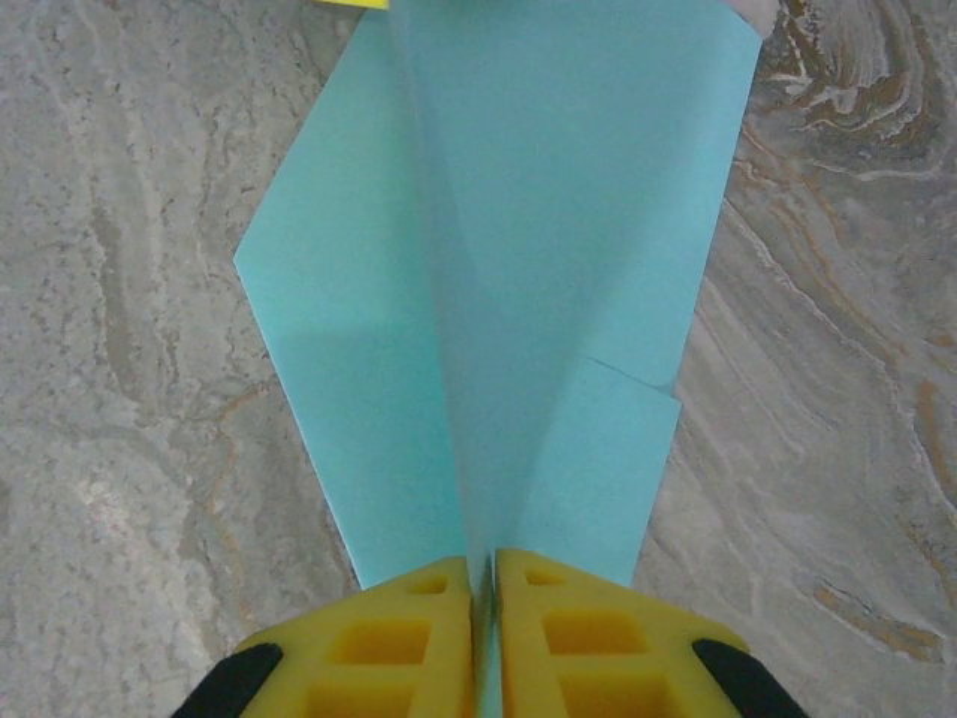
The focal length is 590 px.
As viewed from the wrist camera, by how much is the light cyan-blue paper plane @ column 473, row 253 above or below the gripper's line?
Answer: Up 3.9 cm.
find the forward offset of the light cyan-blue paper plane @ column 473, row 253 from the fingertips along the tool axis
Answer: Approximately 5.5 cm.
